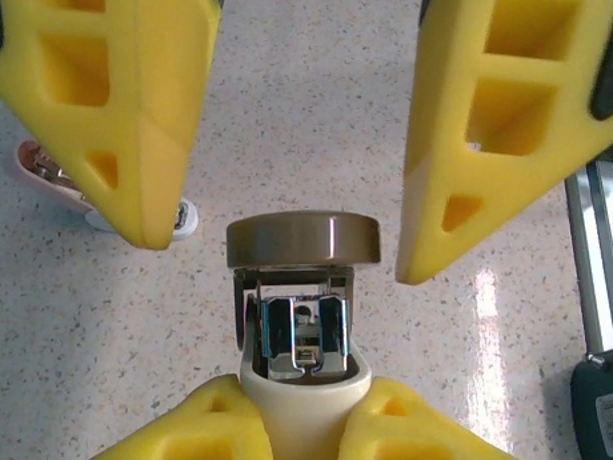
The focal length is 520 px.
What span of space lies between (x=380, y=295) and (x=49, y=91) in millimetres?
272

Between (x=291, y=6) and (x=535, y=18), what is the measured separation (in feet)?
1.302

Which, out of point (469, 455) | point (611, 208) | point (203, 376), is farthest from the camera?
point (611, 208)

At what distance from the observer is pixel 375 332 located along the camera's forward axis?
31.6 cm

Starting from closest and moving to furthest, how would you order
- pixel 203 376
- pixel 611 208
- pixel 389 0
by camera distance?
pixel 203 376 < pixel 611 208 < pixel 389 0

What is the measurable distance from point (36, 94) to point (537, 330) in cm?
32.2

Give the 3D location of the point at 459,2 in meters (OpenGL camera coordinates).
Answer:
(0.019, 0.029, -0.066)

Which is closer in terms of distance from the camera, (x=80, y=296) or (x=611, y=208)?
(x=80, y=296)

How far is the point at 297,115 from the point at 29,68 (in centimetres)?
31.6

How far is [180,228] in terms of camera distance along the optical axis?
12.81 inches

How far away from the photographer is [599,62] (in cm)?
6.7

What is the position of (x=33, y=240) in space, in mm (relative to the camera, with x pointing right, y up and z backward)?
(-172, -7, -322)

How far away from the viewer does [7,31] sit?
0.071m

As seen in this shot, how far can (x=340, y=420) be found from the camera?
79 mm

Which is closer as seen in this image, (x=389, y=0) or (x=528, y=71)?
(x=528, y=71)

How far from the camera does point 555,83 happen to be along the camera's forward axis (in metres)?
0.068

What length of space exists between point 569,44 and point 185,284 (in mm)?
280

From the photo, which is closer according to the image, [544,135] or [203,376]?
[544,135]

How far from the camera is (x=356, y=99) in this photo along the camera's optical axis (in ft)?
1.286

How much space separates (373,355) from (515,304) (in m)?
0.099

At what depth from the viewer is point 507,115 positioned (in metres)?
0.077

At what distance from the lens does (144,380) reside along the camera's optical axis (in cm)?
29.2

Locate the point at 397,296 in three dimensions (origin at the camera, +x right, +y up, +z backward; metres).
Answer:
(0.057, -0.042, -0.327)
